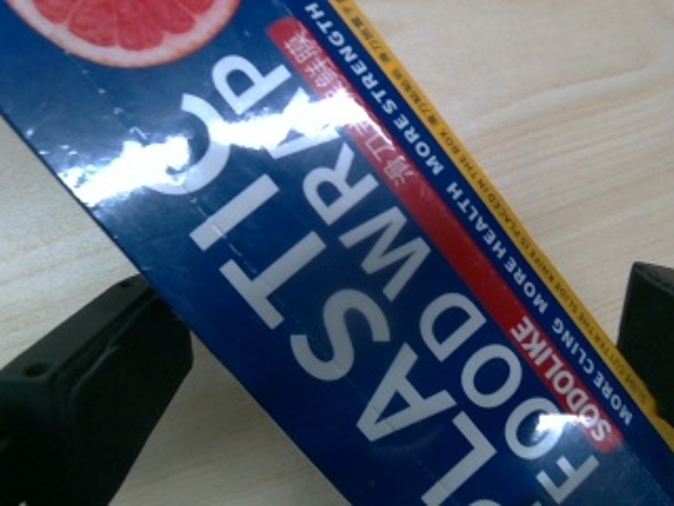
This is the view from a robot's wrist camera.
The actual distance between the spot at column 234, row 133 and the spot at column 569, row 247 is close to 0.117 meters.
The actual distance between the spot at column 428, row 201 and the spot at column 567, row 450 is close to 0.046 meters.
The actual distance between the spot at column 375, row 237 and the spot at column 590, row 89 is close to 0.115 meters.
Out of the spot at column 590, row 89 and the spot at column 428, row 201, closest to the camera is the spot at column 428, row 201.
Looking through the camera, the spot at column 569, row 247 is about 0.136 meters away.
